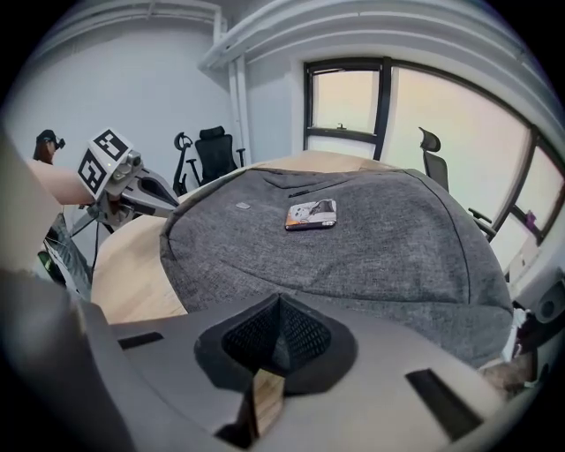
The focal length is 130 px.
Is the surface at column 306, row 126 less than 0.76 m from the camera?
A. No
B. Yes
A. No

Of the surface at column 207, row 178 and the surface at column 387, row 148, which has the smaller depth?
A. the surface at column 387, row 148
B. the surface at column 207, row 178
A. the surface at column 387, row 148

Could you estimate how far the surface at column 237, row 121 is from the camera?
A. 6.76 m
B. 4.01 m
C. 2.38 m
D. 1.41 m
D. 1.41 m

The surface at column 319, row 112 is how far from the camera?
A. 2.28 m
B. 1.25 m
B. 1.25 m

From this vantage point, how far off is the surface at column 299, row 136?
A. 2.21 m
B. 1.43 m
B. 1.43 m

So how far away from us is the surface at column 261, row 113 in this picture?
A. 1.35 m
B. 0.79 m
A. 1.35 m

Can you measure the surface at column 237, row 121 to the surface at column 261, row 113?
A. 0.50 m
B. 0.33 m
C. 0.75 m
B. 0.33 m

